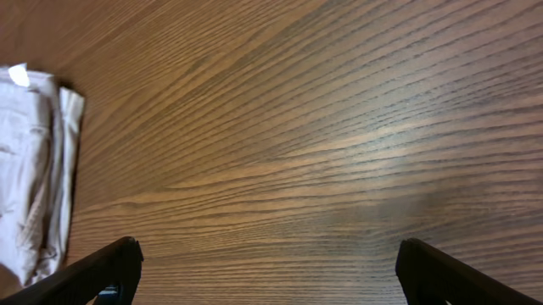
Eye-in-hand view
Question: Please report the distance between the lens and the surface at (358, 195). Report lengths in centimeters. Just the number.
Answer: 21.4

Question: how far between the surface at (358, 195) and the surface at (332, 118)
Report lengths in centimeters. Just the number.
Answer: 6.5

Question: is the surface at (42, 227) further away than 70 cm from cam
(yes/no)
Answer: no

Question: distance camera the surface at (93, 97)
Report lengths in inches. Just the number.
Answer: 14.4

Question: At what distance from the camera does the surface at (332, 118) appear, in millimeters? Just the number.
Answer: 224

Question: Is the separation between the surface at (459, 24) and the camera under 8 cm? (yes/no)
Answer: no

